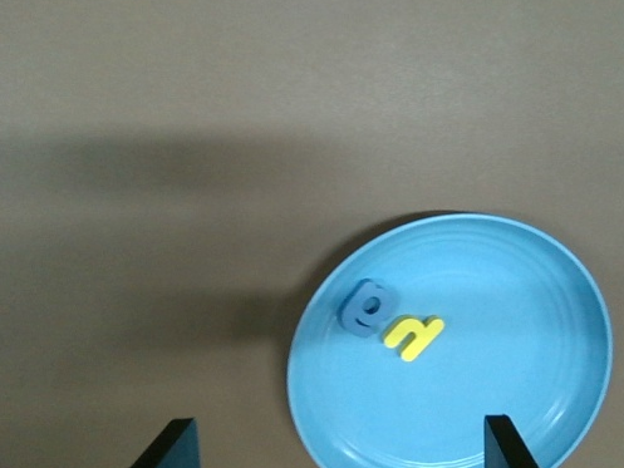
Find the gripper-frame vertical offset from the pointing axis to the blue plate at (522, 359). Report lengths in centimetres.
3.0 cm down

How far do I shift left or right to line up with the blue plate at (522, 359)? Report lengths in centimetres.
10.8 cm to the right

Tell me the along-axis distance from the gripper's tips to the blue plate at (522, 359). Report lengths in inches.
5.7 in

